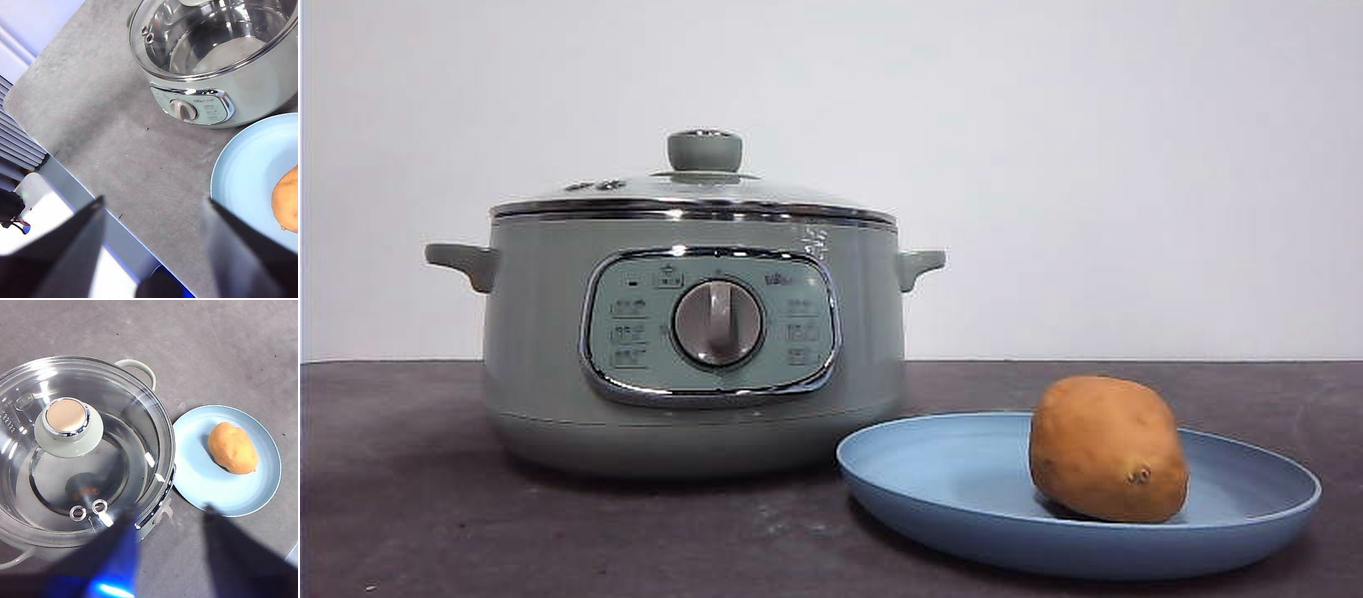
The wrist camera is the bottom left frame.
Query: Depth to the point at x=202, y=339, please. (in cm)
Result: 64.1 centimetres
Query: What's the distance to the blue plate @ x=249, y=491 from the camera position? (in cm)
Result: 51.4 centimetres
Query: Could you estimate how far the point at x=20, y=551 is from the camera? (in cm)
Result: 45.7 centimetres
Query: At what distance from the camera does the point at x=229, y=341 appear? (in cm)
Result: 64.6 centimetres
Query: Estimate the camera's range to the point at x=154, y=452. (in cm)
Result: 42.3 centimetres
Query: What's the as-the-crow-flies distance from the blue plate @ x=249, y=491 to the golden-brown potato @ x=232, y=447? (in cm)
Result: 8.4 centimetres
